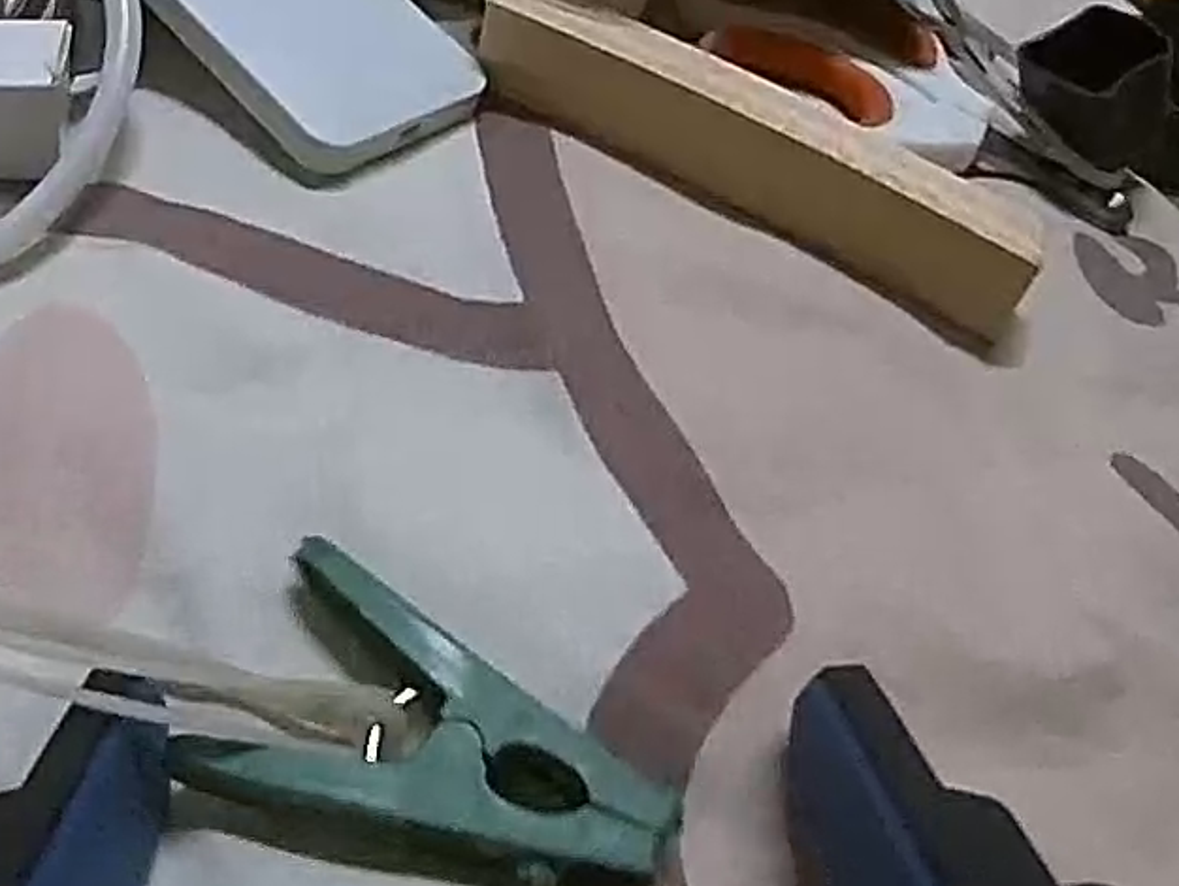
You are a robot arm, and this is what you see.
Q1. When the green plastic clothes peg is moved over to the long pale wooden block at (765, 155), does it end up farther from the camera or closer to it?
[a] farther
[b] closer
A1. [a] farther

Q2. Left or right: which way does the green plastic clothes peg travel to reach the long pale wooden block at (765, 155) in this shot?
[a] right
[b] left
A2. [a] right

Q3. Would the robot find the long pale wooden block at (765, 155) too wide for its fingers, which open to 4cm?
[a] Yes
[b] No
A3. [b] No

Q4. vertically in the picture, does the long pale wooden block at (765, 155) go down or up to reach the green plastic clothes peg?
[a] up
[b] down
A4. [b] down

